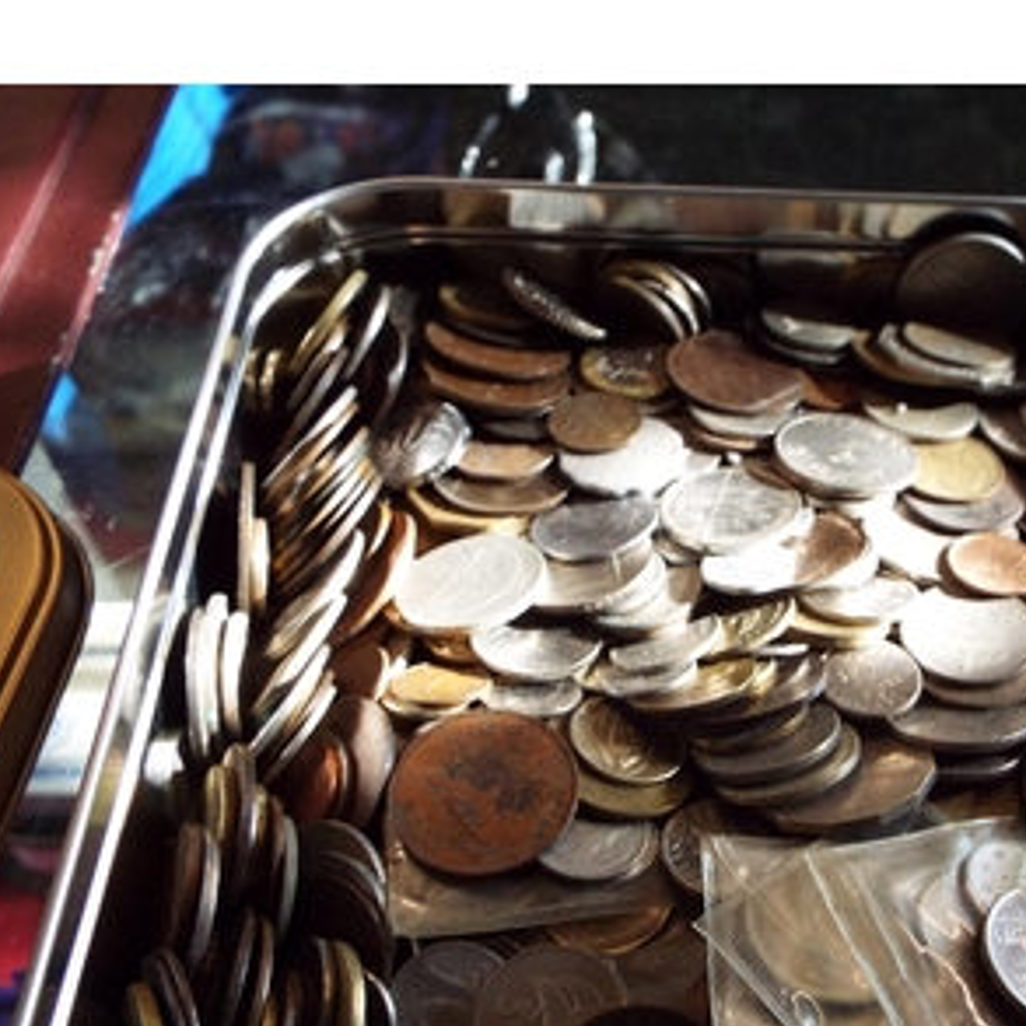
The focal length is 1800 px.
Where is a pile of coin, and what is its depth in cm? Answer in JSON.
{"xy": [698, 681], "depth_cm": 29.5}
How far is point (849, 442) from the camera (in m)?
0.34
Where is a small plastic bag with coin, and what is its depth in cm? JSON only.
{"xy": [978, 1017], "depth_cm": 26.7}
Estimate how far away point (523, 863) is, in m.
0.28
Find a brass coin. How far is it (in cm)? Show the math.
Location: (484, 793)
Edges: (393, 817), (576, 768)
Span in pixels = √((576 - 393)² + (817 - 768)²) = 189 px
Physical span ≈ 3.0 cm
Depth = focal length · physical span / span in pixels = 1800 · 3.0 / 189 = 28.6 cm
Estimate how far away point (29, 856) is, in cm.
28.3
